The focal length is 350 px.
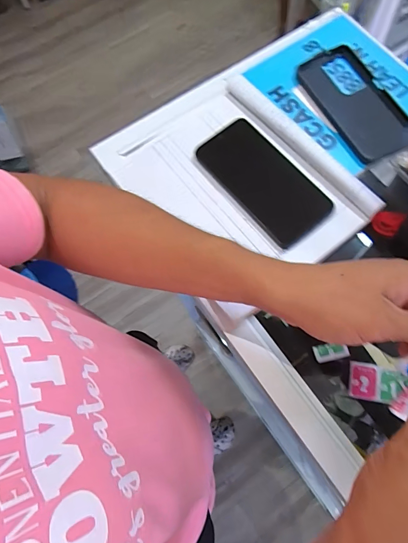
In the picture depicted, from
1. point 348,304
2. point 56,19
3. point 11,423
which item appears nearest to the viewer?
point 11,423

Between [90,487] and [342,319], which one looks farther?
[342,319]

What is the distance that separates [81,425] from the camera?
22.0 cm

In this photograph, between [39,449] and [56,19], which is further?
[56,19]

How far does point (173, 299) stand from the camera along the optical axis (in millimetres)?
1456

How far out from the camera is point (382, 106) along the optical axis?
0.453 meters

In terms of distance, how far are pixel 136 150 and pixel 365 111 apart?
29.7 centimetres

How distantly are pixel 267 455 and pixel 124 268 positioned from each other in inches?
45.78

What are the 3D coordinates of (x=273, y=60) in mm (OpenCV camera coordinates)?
(98, -279, 496)

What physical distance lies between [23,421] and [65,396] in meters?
0.032

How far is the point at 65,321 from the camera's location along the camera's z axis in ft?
0.865

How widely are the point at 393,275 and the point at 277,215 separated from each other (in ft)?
1.083

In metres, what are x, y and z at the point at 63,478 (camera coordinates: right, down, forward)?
(-0.075, 0.115, 0.188)

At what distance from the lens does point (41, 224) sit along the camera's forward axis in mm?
315

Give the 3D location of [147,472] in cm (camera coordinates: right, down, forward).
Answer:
(-4.1, 15.3, 25.1)

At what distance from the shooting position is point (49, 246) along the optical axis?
0.339 m

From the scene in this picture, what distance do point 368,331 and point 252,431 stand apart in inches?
47.03

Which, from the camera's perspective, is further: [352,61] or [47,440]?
[352,61]

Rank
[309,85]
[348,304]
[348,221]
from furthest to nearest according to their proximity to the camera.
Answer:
1. [309,85]
2. [348,221]
3. [348,304]

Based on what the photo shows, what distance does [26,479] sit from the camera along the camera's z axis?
17.3cm

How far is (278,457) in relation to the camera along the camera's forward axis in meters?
1.190

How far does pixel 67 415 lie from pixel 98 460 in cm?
3.4

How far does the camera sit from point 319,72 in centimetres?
47.8
